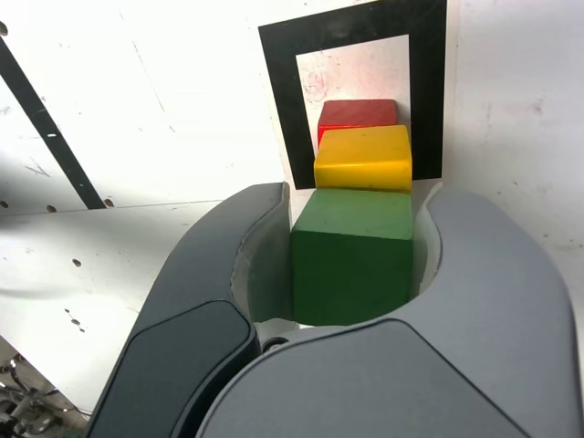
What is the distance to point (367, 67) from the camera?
19.8 cm

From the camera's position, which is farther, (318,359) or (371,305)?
(371,305)

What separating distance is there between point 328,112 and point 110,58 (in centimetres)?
14.3

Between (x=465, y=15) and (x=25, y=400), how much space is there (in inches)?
122.08

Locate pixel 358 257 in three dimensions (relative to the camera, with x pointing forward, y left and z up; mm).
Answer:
(111, -21, -12)

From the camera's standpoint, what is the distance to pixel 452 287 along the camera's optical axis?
0.224 ft

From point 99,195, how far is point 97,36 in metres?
0.129

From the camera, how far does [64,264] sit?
36.5cm

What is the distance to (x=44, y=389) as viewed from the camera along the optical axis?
2293 mm

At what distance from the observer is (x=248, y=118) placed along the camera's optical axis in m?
0.230

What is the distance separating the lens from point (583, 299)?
26.4 cm

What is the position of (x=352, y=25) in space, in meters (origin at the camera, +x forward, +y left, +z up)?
(0.187, -0.034, 0.103)

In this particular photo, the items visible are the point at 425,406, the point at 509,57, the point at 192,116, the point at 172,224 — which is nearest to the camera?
the point at 425,406

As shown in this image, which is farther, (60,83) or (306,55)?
(60,83)

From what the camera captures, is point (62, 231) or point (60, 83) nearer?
point (60, 83)

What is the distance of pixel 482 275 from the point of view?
0.070 meters

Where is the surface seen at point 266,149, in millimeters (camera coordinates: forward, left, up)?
(241, 15, 47)

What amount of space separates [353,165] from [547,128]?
13.4cm

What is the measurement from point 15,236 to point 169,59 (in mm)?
268

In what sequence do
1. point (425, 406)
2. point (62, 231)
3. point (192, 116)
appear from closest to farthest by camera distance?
point (425, 406), point (192, 116), point (62, 231)

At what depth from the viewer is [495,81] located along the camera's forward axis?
0.622ft

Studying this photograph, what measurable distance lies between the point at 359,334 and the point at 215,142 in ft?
0.681

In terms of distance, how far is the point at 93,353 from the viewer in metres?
0.472
